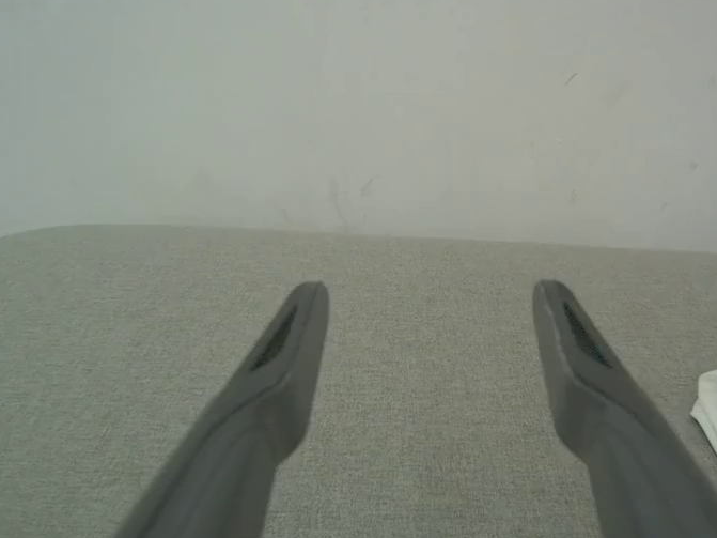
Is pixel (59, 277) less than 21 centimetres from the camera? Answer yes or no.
no
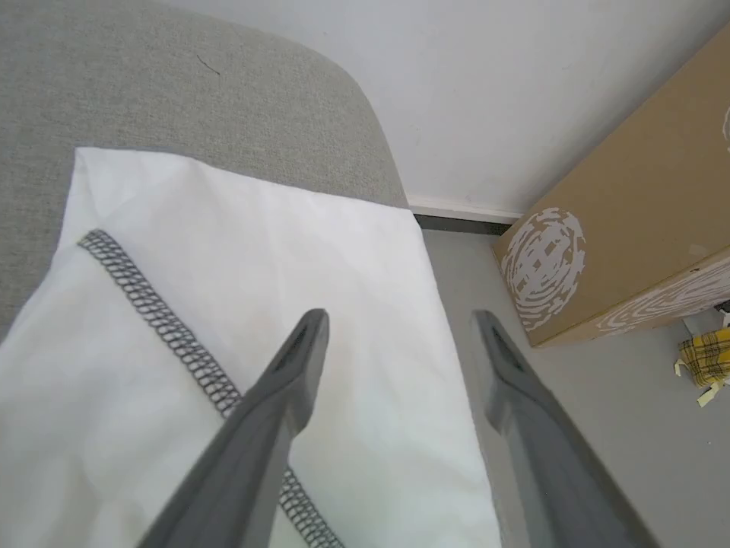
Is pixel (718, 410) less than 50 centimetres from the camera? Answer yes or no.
no
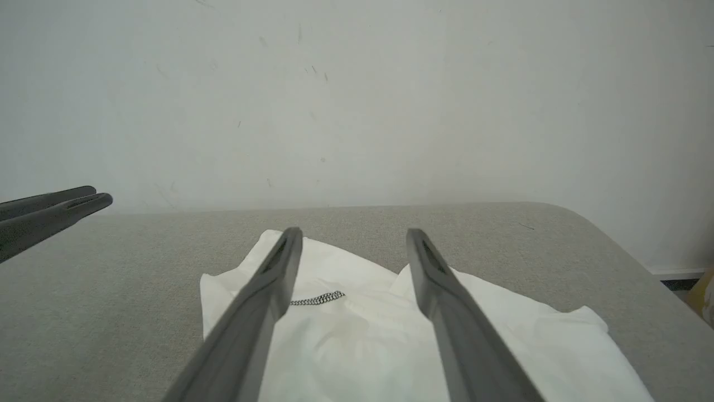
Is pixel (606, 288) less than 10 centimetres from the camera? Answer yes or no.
no
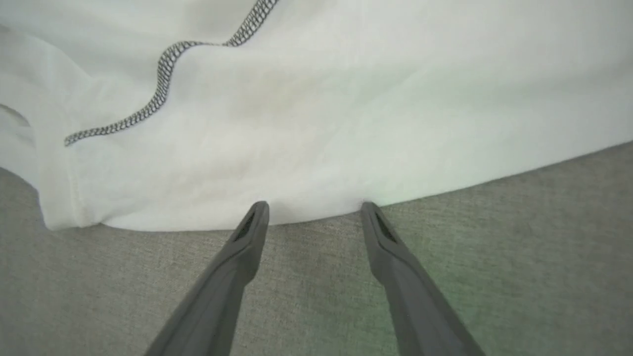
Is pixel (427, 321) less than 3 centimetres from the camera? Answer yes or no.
no
